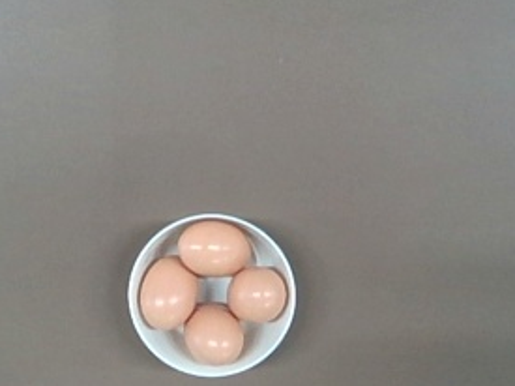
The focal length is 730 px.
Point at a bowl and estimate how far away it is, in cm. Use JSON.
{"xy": [264, 338], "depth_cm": 53.3}
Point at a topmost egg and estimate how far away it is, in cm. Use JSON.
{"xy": [214, 250], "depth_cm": 51.1}
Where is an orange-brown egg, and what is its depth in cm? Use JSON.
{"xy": [214, 338], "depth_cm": 51.4}
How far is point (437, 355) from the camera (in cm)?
57.3
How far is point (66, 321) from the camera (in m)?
0.575
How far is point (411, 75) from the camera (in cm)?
54.8
